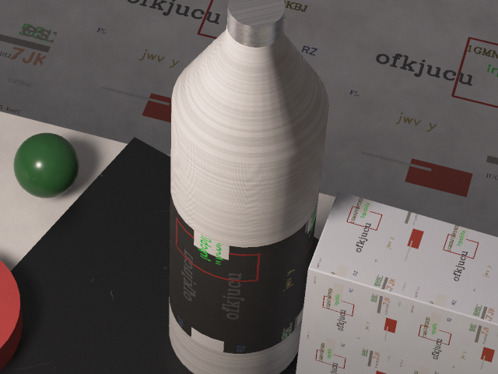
Question: Tell me the distance between the camera and the bottle near (243, 195). Use a full sentence.
Answer: The image puts the bottle near (243, 195) at a depth of 1.00 m.

Question: Please report the distance between the lens and the ball near (46, 165). Use a full sentence.
Answer: The ball near (46, 165) appears at a camera distance of 1.22 m.

Question: Not the pixel distance, the real one: how far is the ball near (46, 165) from the surface at (486, 202)? Use a full sentence.
Answer: The direct distance between the ball near (46, 165) and the surface at (486, 202) works out to 1.14 m.

Question: Estimate the camera's range to the surface at (325, 49). Use a full sentence.
Answer: The range from the camera to the surface at (325, 49) is 2.42 m.

Question: the depth at the surface at (486, 202)? Tell me briefly.
Answer: The surface at (486, 202) is at a depth of 2.27 m.

